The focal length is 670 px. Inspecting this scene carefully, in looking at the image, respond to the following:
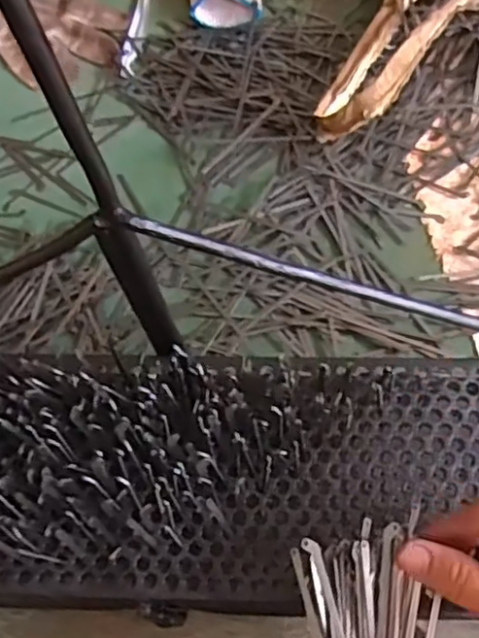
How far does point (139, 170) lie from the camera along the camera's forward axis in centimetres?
61.8

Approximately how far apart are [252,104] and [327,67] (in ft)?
0.29

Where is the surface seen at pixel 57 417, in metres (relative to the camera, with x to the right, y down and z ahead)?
(-0.101, 0.055, 0.383)

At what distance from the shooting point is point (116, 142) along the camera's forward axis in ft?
2.09

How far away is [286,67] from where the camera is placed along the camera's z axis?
64.4cm

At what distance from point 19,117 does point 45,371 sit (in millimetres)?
353

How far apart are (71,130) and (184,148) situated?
366mm

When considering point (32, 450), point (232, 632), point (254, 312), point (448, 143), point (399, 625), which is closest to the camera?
point (399, 625)

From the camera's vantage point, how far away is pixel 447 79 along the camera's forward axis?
0.61m

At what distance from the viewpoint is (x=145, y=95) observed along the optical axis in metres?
0.65

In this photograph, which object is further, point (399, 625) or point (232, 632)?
point (232, 632)

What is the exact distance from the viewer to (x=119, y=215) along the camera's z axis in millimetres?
299

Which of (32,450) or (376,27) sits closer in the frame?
(32,450)

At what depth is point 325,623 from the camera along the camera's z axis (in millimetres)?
316

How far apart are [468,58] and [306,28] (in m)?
0.16

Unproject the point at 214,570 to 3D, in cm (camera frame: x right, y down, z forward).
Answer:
(-1.3, 13.7, 36.8)

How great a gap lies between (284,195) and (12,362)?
0.910 feet

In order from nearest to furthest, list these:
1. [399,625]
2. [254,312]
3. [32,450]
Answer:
[399,625]
[32,450]
[254,312]

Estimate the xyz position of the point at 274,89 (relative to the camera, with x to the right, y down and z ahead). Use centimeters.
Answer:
(3.3, -21.2, 62.1)

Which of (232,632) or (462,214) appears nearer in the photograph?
(232,632)

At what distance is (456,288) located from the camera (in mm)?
520

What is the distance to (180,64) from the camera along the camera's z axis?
0.65 meters

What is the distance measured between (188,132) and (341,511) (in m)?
0.39
